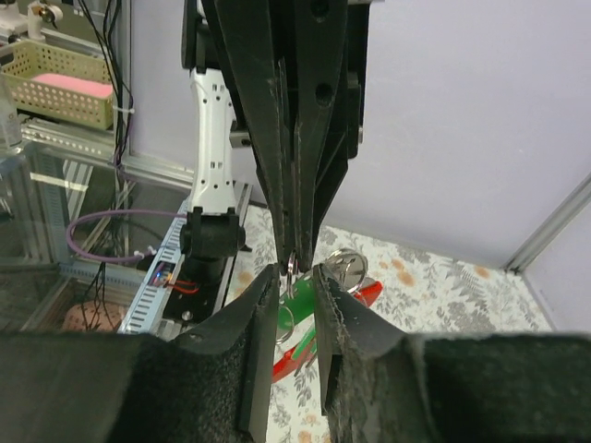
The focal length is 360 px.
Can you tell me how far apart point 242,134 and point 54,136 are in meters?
0.771

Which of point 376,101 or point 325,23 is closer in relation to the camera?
point 325,23

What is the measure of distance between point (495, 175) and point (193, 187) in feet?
2.186

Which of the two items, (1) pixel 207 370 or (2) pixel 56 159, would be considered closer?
(1) pixel 207 370

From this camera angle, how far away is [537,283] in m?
0.897

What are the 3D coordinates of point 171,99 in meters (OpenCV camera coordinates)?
(-0.259, -0.257, 0.731)

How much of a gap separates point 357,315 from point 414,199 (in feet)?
2.670

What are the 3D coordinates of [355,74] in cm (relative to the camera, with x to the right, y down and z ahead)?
(2.9, -7.7, 18.3)

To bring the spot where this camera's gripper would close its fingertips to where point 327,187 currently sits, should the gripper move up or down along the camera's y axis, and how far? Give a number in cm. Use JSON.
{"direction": "up", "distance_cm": 4.0}

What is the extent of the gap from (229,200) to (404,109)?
42.5 centimetres

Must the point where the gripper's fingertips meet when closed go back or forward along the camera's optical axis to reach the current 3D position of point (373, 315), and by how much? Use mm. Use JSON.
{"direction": "back", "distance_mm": 57}

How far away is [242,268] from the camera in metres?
0.654

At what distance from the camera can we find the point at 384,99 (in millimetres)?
716

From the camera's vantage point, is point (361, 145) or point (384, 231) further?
point (384, 231)

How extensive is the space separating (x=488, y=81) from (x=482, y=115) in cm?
6.8

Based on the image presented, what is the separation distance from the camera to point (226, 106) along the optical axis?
496 mm

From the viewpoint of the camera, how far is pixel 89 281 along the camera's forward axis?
0.557 metres

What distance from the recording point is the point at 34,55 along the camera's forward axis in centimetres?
96.2

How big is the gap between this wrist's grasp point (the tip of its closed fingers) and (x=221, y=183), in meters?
0.381

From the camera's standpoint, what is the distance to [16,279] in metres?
0.524

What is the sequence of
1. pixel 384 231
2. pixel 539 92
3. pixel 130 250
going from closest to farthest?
pixel 130 250 → pixel 539 92 → pixel 384 231

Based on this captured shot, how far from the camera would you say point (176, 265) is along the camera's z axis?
2.013 ft

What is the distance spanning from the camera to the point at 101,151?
0.790 metres

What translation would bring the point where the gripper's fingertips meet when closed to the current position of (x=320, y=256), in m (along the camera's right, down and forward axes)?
(0.046, 0.044, 0.592)

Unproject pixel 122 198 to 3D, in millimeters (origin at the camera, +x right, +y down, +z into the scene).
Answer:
(-357, -54, 727)

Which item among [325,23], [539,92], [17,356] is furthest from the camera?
[539,92]

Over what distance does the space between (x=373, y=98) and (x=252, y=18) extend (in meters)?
0.623
